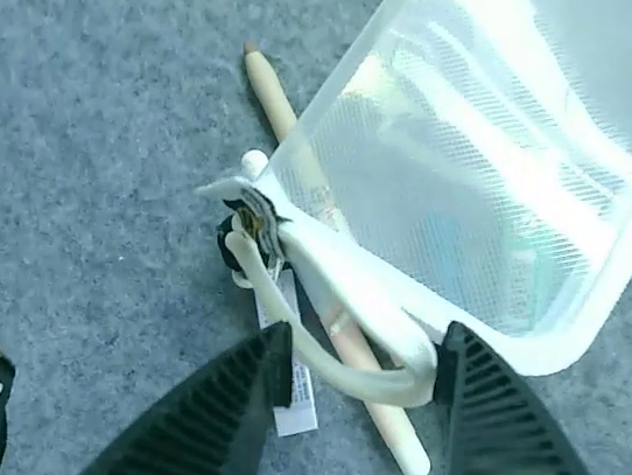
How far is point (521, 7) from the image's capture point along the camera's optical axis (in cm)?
22.3

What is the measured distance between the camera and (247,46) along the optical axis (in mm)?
223

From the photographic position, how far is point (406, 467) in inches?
7.68

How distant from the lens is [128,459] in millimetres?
83

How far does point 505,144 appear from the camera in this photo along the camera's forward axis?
216mm

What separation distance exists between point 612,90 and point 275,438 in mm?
198

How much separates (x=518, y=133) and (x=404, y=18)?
69 millimetres

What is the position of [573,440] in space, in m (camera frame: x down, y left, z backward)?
(0.078, -0.099, -0.200)

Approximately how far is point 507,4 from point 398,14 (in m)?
0.047

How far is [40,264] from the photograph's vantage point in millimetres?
220

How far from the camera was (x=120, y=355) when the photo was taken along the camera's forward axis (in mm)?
214

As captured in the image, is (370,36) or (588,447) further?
(370,36)

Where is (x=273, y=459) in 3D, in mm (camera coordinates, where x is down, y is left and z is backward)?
(87, 17, -206)

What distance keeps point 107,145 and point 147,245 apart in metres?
0.047

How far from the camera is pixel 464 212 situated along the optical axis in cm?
21.3

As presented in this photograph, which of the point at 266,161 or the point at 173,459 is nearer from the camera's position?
the point at 173,459

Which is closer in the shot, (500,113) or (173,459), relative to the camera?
(173,459)

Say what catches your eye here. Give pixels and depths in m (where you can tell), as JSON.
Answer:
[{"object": "pencil", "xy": [271, 97], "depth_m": 0.216}, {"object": "clear pouch", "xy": [500, 191]}]
